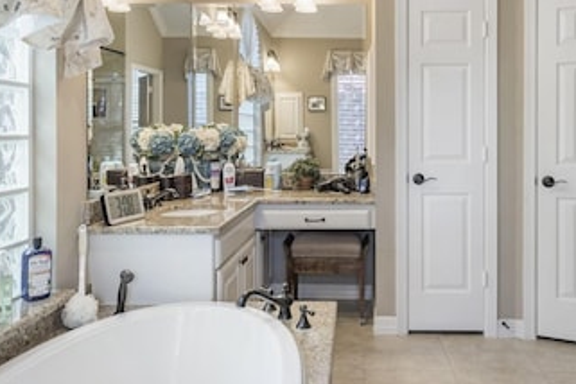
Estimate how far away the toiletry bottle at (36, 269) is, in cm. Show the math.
Edge pixels: (37, 236), (35, 301)
Physical size ≈ 23.5 cm
Apparent size = sqrt((37 - 35)^2 + (301 - 236)^2) = 65 px
Focal length ≈ 500 px
Depth = focal length * physical size / apparent size = 500 * 23.5 / 65 = 180.8 cm
